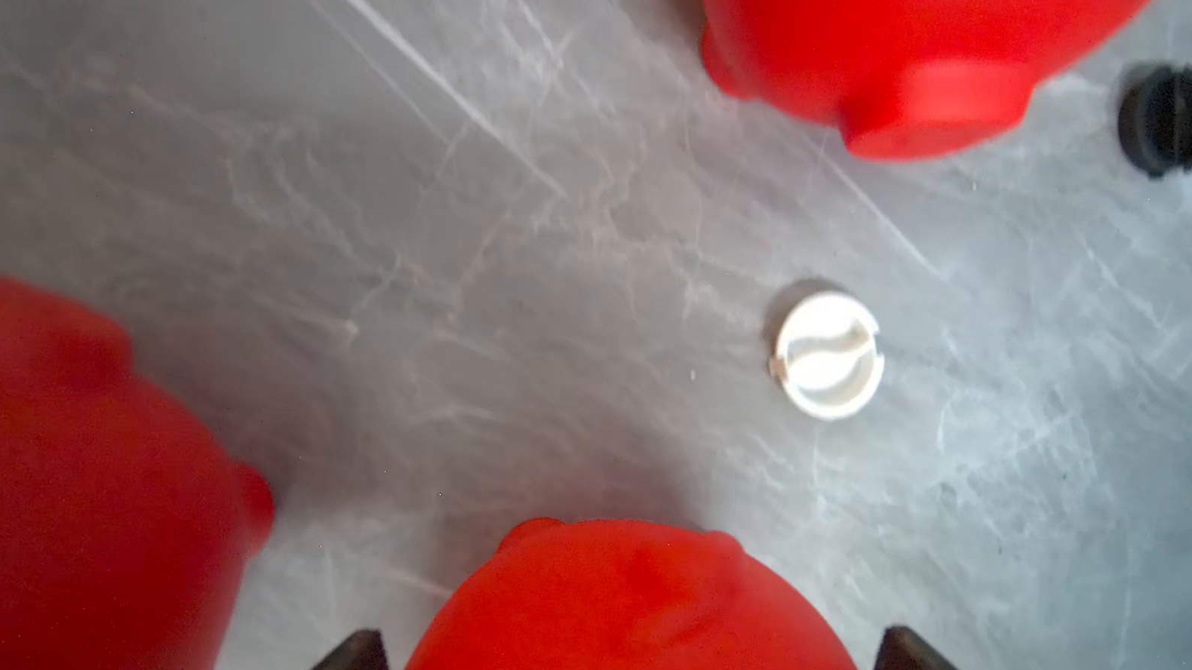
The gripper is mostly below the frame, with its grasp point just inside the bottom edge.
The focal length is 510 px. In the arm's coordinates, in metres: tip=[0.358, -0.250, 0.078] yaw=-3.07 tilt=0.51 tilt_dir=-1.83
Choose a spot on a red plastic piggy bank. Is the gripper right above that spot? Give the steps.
Red plastic piggy bank: at (99, 524)
Spot straight below the gripper: (635, 657)
Error right in the picture ≈ -0.085 m
Error up in the picture ≈ 0.028 m
Picture right, in the arm's axes = (cos(yaw), sin(yaw)) = (cos(-3.07), sin(-3.07)) = (-0.997, -0.072)
Picture up, in the arm's axes = (-sin(yaw), cos(yaw)) = (0.072, -0.997)
Move = error right × picture right + error up × picture up = -0.085 × (-0.997, -0.072) + 0.028 × (0.072, -0.997) = (0.087, -0.022) m
Target = tip + move = (0.358, -0.250) + (0.087, -0.022) = (0.445, -0.272) m
Length of the move = √(0.087² + (-0.022)²) = 0.090 m
Lined up (within 0.02 m)? 0.090 ≥ 0.02, so no
